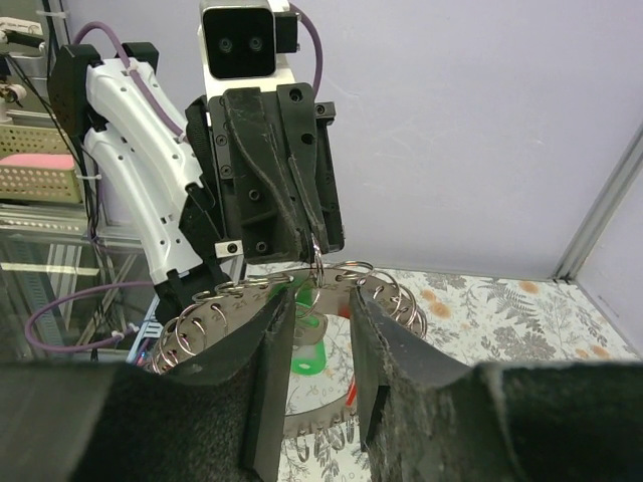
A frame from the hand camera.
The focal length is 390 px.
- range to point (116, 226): 78 centimeters
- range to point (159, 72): 64 centimeters
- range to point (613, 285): 79 centimeters
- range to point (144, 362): 54 centimeters
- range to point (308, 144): 22 centimeters
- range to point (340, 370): 57 centimeters
